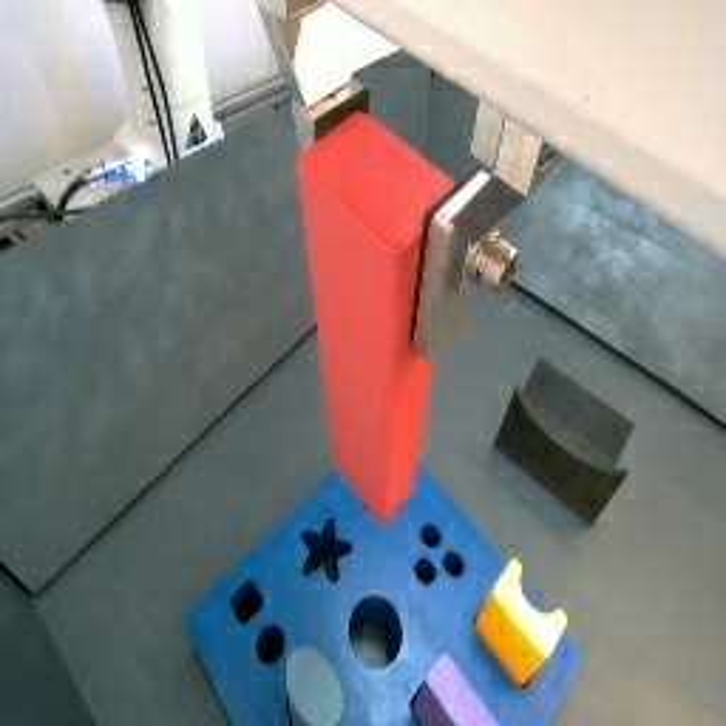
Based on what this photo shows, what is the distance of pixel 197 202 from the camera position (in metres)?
0.499

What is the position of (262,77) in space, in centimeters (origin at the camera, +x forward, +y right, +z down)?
(109.8, -22.9, -53.8)

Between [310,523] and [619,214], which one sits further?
[619,214]

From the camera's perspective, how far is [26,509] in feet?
1.274

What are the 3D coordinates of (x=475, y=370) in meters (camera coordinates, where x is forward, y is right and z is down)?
(0.580, 0.157, 0.004)

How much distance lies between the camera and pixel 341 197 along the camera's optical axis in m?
0.120

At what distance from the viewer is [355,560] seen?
0.381 meters

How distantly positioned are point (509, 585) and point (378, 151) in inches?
11.09

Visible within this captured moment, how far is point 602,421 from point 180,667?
482mm

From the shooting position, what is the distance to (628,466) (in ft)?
1.695

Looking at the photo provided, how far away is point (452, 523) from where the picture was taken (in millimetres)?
406

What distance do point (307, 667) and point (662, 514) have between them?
16.51 inches

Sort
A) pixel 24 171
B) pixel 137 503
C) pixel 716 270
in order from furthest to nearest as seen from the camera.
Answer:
pixel 24 171
pixel 716 270
pixel 137 503

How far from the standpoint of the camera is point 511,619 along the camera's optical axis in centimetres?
31.6

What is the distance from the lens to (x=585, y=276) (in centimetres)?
63.1

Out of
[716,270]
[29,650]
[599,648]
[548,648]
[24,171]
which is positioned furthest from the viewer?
[24,171]

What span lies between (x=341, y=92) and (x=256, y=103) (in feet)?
3.407

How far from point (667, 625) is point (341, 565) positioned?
31.9 centimetres

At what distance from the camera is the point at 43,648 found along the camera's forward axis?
14.13 inches

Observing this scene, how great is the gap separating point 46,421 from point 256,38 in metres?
0.896

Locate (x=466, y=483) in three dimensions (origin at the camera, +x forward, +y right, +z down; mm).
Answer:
(489, 123, 97)

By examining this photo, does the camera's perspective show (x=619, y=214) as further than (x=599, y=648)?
Yes
